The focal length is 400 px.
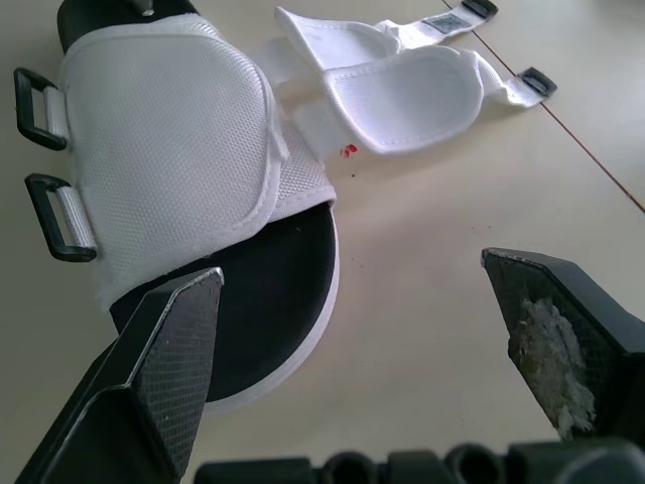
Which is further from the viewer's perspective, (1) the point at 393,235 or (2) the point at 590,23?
(2) the point at 590,23

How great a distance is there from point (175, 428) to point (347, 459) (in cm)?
3.1

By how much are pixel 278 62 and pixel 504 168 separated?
0.401 ft

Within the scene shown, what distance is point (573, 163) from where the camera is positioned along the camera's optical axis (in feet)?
0.662

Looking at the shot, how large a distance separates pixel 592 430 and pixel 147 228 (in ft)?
0.401

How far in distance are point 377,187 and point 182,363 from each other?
0.120 metres

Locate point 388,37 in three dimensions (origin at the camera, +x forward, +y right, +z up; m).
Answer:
(0.196, 0.033, 0.102)

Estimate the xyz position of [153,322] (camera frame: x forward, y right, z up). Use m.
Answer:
(0.068, -0.029, -0.014)

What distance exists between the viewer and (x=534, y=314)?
0.251 ft

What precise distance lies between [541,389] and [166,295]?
0.075 meters

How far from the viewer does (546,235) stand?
178 millimetres

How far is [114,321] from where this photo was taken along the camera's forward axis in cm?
12.6

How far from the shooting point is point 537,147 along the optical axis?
20.5 centimetres

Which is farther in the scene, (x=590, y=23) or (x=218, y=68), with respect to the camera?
(x=590, y=23)

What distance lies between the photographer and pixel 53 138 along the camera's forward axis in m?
0.137

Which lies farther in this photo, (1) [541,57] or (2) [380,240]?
(1) [541,57]

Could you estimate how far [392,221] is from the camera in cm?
16.6

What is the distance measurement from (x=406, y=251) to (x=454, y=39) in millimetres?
159

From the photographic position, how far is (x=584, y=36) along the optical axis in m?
0.256

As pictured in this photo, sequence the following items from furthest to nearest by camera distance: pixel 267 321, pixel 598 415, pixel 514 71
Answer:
pixel 514 71 > pixel 267 321 > pixel 598 415

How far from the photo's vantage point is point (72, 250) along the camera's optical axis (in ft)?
0.422

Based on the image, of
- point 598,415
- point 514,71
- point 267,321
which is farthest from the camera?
point 514,71

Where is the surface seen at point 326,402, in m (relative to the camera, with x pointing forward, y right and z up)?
(0.137, 0.001, -0.056)
